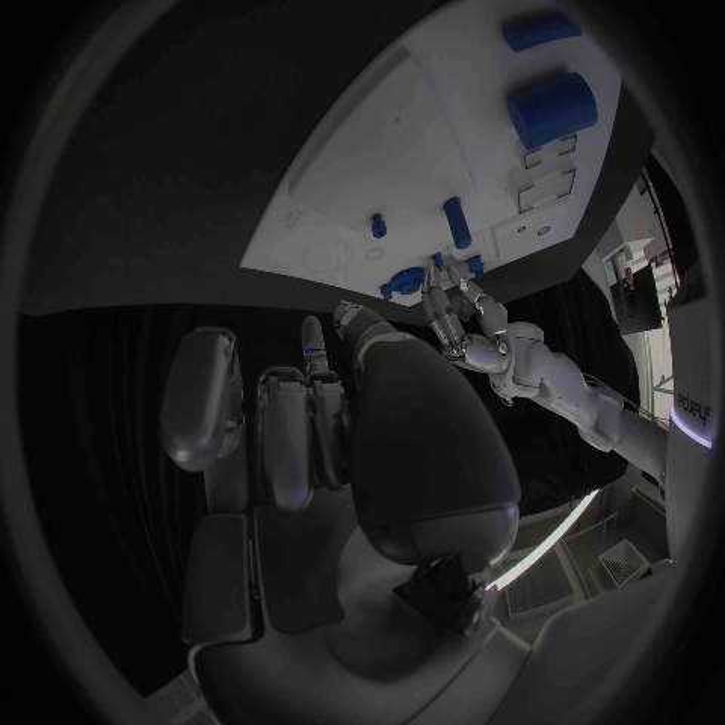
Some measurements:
**the spot at column 308, row 292 further from lens than the spot at column 476, row 212**
yes

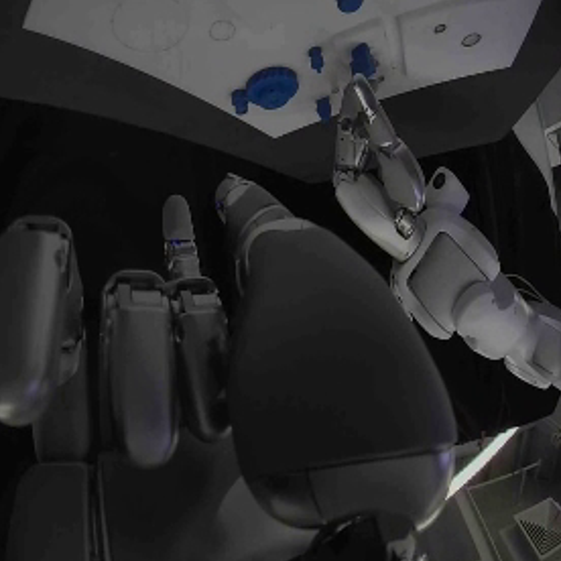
**the spot at column 423, row 37 further from lens than the spot at column 47, row 3**
yes

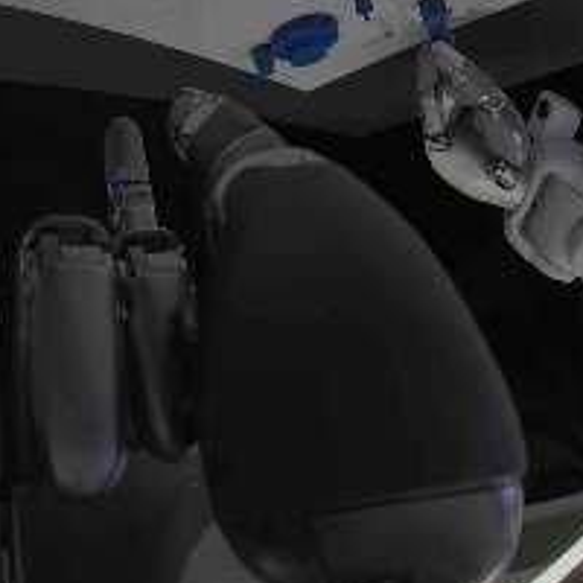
**the spot at column 120, row 30 further from lens than the spot at column 534, row 27**
no

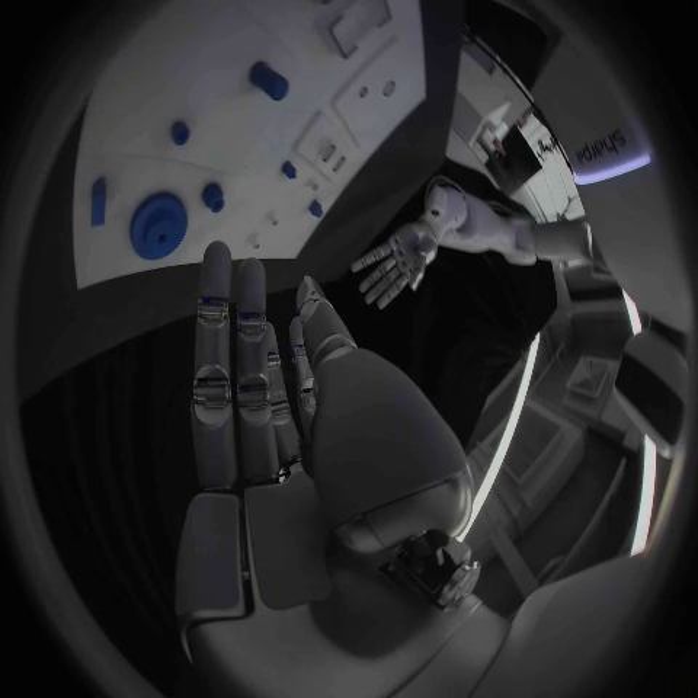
**the spot at column 178, row 277 further from lens than the spot at column 325, row 258**
no

